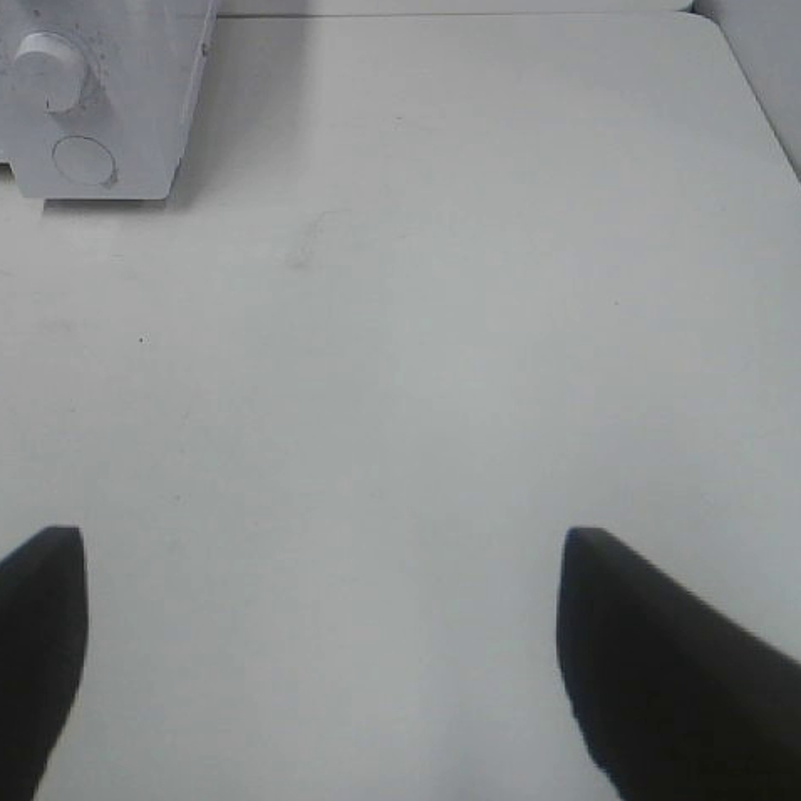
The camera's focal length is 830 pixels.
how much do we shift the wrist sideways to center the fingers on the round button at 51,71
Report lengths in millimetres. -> left 134
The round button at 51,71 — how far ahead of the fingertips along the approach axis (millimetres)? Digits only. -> 360
